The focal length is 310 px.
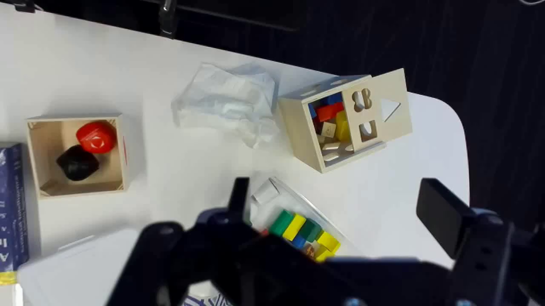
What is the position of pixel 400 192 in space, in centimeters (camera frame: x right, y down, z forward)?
(32.3, 9.9, 80.8)

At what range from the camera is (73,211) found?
59.0 centimetres

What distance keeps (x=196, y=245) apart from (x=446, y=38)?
188.9 centimetres

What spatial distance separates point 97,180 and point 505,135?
84.94 inches

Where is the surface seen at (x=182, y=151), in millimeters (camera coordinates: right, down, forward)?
(-185, -6, 626)

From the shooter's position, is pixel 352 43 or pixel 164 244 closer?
pixel 164 244

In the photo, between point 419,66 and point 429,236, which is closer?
point 429,236

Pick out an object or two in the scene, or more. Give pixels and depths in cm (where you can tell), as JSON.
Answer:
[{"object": "crumpled see-through plastic wrapping", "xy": [225, 106]}, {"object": "thick blue book", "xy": [10, 208], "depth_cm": 51.1}, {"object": "light-wood shape-sorter cube", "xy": [299, 131], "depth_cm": 59.5}, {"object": "small white cup", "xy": [266, 192], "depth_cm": 64.8}, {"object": "translucent plastic rectangular lunch box", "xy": [294, 204], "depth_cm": 72.0}]

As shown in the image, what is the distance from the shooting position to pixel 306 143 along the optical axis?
1.913 ft

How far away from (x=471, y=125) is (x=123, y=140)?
1.87 metres

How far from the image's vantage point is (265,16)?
605 mm

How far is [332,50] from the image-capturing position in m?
1.47

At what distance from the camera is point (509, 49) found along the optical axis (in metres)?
1.75

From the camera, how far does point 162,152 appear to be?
0.61m

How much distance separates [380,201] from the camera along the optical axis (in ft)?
2.61

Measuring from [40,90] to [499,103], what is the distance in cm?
213.9

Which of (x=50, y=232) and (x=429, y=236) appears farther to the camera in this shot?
(x=429, y=236)

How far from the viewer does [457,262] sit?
0.286 ft
